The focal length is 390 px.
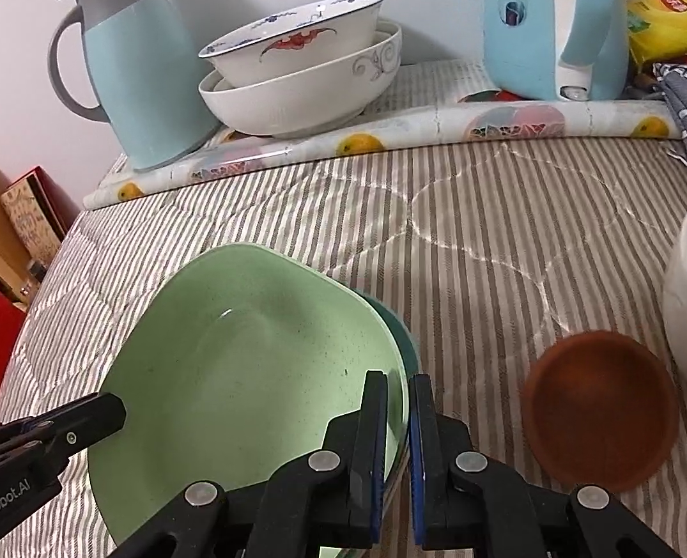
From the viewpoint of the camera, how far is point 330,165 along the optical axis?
0.31m

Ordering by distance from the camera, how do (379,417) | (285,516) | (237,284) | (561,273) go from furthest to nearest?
(561,273) > (237,284) > (379,417) > (285,516)

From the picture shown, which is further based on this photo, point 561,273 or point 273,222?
point 273,222

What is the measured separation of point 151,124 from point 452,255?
13.29 inches

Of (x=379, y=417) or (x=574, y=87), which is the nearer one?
(x=379, y=417)

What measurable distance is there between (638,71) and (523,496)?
41.9 centimetres

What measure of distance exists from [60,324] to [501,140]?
16.44 inches

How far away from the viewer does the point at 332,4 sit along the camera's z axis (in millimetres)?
357

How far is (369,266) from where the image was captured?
9.36 inches

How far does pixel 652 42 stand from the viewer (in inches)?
9.58

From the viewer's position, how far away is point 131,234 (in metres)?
0.34

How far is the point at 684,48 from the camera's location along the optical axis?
0.23 metres

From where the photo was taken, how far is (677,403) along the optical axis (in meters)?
0.11

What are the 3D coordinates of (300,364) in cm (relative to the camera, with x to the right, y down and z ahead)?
(-1.8, 3.4, 15.7)

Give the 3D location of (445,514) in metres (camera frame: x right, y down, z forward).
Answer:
(0.018, 0.046, 0.065)

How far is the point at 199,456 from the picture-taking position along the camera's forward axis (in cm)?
15.8

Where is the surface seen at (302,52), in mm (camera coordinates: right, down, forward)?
(-36, -173, 266)

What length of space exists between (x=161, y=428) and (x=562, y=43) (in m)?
0.37

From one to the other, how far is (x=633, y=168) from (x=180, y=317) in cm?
32.0

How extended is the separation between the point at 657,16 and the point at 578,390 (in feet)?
1.31

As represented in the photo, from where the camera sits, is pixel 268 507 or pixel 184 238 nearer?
pixel 268 507

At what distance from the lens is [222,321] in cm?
18.3

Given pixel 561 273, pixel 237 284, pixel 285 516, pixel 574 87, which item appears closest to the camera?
pixel 285 516
